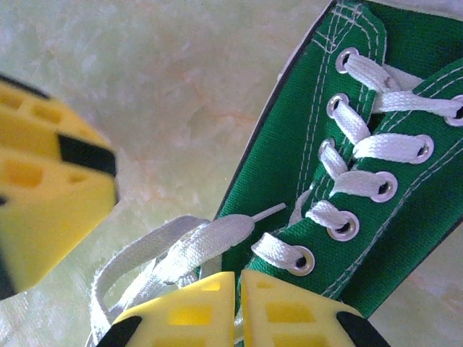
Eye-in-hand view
Tap the thin aglet located at (271,212) on its left side, camera view. Does the thin aglet located at (271,212) end up closer or farther, relative to the shoe located at (406,239)?
(A) farther (B) closer
B
If the shoe located at (406,239) were moved farther out on its current side of the gripper, which way would it go in the image, right or left?
(A) right (B) left
A
